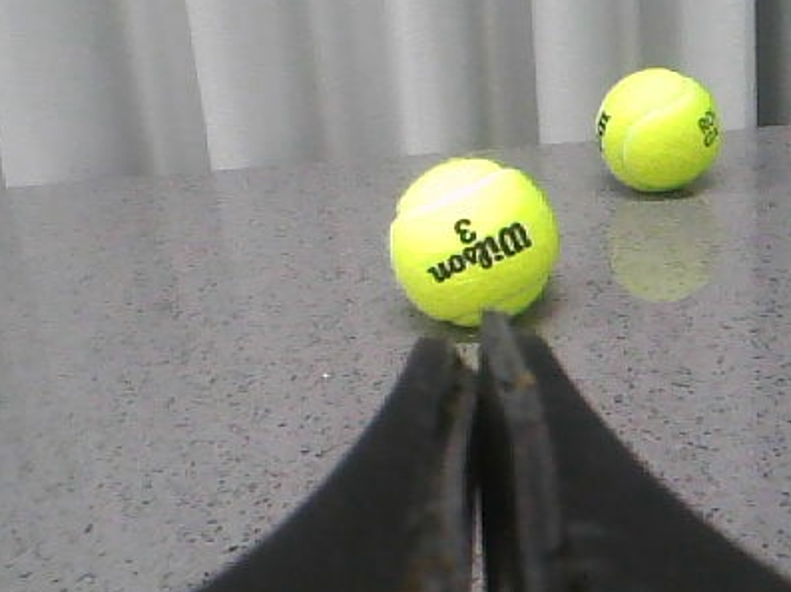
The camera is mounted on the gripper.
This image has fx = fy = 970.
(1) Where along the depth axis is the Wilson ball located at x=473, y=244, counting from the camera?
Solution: around 36.9 centimeters
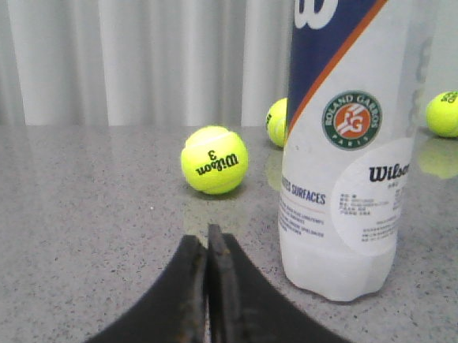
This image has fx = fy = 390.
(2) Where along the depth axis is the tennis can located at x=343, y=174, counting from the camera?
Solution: around 21.0 centimeters
